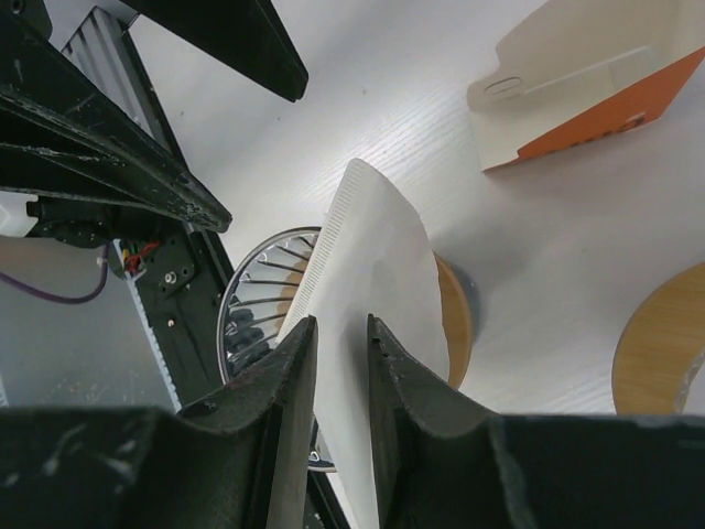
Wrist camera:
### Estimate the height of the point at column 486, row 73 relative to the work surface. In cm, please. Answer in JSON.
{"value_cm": 0.0}

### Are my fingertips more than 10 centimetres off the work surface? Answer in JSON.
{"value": true}

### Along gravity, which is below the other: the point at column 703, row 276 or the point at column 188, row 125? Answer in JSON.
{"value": "point at column 188, row 125"}

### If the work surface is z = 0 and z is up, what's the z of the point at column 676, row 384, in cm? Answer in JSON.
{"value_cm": 14.4}

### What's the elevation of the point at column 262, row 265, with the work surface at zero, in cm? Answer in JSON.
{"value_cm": 18.9}

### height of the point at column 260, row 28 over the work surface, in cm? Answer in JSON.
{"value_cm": 24.6}

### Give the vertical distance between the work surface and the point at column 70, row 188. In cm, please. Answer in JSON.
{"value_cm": 28.1}

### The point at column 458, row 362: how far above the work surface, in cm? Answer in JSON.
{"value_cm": 13.8}

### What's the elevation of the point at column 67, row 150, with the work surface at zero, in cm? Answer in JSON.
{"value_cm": 29.2}

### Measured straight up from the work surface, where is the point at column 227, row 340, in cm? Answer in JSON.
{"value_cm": 19.2}

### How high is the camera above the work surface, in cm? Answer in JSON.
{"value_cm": 36.0}

